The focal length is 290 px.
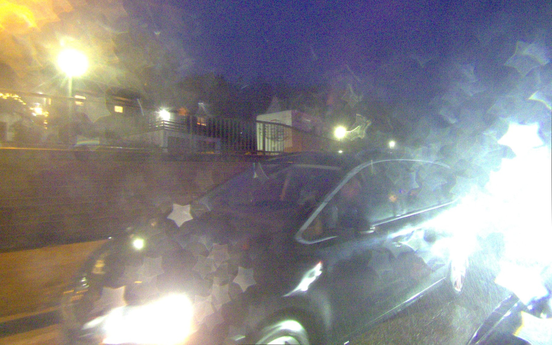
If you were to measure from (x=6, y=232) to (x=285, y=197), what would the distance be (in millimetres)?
4848

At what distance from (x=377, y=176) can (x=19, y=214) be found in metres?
5.91

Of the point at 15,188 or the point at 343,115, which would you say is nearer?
the point at 15,188

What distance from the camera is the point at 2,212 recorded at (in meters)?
4.84

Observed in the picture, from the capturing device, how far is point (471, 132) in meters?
25.3

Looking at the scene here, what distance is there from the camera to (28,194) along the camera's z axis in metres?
5.07

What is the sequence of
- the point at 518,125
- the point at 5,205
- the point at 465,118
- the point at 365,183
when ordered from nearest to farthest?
1. the point at 365,183
2. the point at 5,205
3. the point at 465,118
4. the point at 518,125

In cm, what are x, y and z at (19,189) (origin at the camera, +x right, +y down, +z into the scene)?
(-442, 34, 499)

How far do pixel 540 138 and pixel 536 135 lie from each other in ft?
3.47

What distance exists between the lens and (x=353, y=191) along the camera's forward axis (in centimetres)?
294

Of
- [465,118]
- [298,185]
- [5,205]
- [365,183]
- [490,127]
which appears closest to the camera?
[365,183]

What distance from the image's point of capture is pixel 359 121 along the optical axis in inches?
2659

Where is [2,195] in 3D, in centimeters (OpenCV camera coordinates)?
(-460, 43, 486)

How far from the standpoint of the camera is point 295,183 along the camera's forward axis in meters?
3.88

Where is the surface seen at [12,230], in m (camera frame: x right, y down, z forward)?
(-4.48, 1.02, 4.93)

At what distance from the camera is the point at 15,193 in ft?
16.3

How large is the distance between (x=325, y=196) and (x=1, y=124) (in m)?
19.1

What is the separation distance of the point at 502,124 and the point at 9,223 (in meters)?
30.8

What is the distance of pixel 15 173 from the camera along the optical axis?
16.3ft

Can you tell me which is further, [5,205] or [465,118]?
[465,118]

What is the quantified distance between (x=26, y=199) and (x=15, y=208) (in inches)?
7.9

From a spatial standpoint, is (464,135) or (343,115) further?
(343,115)

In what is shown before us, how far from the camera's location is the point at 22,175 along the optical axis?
5.03 metres
